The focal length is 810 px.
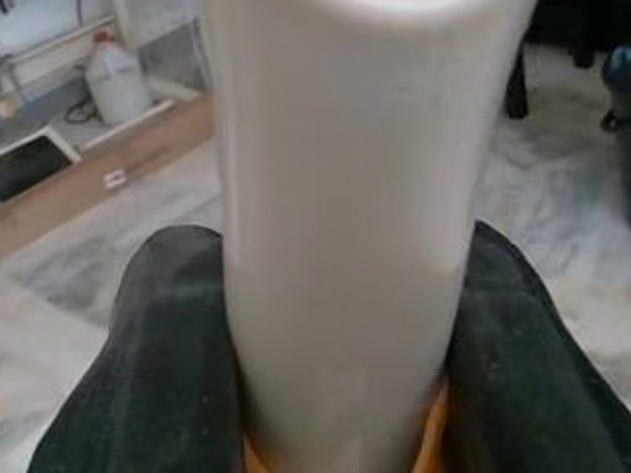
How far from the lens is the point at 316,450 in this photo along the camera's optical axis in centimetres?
7.3

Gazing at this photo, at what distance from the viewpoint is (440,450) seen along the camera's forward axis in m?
0.07

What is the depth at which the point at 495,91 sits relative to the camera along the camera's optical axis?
0.07 m

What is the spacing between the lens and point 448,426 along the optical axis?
7.3cm

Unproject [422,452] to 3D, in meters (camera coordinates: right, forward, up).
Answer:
(0.010, 0.075, -0.020)

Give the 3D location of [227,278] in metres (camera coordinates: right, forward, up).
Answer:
(-0.008, 0.068, -0.004)

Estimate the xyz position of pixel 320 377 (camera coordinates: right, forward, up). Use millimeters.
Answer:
(0, 68, -12)

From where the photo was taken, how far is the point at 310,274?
0.204 feet

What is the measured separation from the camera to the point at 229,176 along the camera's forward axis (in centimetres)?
6.2

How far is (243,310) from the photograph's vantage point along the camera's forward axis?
0.07 meters

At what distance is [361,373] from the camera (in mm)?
68

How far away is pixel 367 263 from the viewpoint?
0.202 feet

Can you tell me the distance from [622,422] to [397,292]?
0.079 feet
